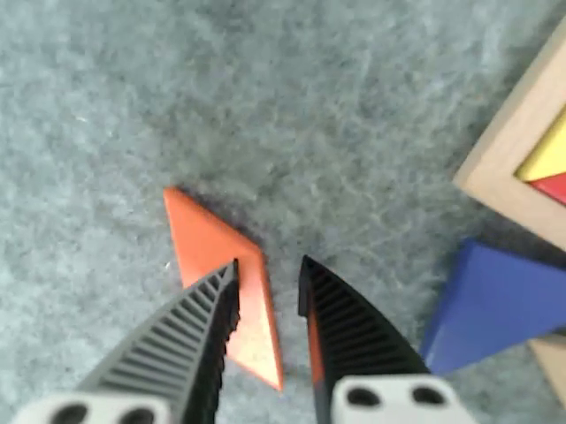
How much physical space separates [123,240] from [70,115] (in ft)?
0.128

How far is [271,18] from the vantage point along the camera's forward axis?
101 millimetres

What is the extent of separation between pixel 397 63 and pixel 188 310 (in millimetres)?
81

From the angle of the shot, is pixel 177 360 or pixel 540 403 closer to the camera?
pixel 177 360

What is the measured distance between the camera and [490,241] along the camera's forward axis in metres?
0.115

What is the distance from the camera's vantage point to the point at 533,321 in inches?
4.30

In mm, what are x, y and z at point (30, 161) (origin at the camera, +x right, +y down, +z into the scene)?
(-72, -14, 119)

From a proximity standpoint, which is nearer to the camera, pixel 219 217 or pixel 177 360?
pixel 177 360

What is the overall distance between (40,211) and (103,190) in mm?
22

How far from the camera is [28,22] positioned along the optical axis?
0.350 ft

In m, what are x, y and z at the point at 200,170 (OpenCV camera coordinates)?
(-0.021, -0.011, 0.115)

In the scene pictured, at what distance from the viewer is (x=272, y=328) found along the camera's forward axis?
12.6 centimetres

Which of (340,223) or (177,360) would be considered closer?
(177,360)

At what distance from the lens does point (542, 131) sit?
0.311 ft

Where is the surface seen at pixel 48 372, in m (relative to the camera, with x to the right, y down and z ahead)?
(-0.078, 0.057, 0.140)

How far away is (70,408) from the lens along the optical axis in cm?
7.0

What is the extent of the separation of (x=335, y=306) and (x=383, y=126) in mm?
49

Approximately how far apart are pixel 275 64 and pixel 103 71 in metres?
0.047

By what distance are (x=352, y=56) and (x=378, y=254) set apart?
0.183ft

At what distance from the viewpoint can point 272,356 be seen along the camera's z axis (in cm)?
12.6

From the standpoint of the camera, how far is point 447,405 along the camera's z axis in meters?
0.071
